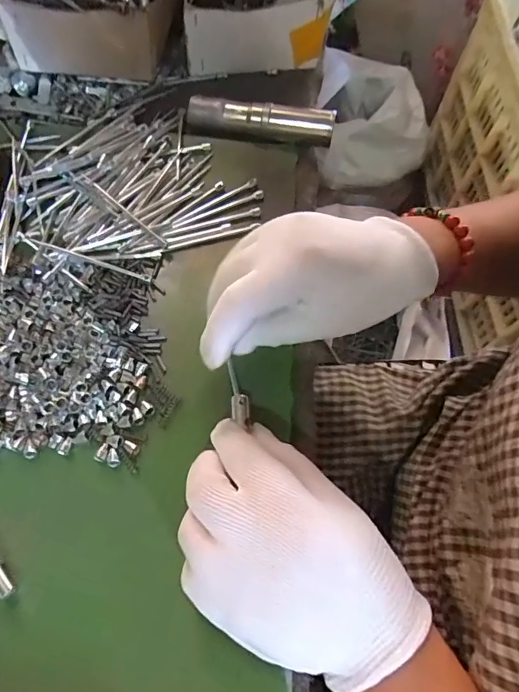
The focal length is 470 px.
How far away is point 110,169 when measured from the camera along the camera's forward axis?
0.34m

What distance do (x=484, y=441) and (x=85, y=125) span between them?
37.8cm

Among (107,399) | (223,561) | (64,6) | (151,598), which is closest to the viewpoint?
(223,561)

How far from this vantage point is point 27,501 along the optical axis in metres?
0.28

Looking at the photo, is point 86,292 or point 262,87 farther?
point 262,87

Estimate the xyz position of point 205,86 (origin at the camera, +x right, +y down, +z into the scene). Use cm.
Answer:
(-5.1, -24.3, 41.2)

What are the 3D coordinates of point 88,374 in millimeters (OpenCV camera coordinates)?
(-111, 17, 296)

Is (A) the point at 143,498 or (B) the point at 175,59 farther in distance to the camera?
(B) the point at 175,59

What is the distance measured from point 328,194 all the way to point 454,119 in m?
0.24

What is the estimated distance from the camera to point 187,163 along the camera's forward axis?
14.22 inches

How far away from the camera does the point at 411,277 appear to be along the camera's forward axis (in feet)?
0.85

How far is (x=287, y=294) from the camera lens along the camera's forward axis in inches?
9.46

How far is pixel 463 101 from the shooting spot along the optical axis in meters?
0.73

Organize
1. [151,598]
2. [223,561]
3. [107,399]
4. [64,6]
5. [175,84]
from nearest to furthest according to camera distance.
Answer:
[223,561] → [151,598] → [107,399] → [64,6] → [175,84]

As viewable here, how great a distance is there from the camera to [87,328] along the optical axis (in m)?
0.31

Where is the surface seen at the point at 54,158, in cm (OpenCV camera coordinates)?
(-16.6, -15.2, 35.4)

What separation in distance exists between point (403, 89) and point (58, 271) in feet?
2.42

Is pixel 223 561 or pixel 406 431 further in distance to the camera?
pixel 406 431

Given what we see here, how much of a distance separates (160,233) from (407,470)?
0.878 feet

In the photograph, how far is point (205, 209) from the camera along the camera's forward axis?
0.35 metres

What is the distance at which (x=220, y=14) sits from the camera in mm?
352

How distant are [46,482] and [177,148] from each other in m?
0.27

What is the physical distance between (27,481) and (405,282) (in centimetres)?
24.9
